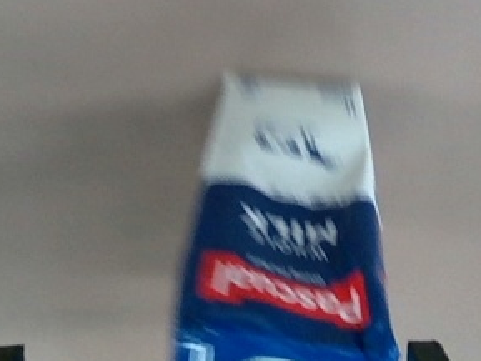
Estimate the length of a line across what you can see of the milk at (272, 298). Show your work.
Physical span ≈ 7.0 cm
Opposite edges: (178, 293), (388, 306)
Apparent span = √((388 - 178)² + (306 - 293)²) = 210 px
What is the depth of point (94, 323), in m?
0.426
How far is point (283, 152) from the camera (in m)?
0.295
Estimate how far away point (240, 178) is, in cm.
27.3
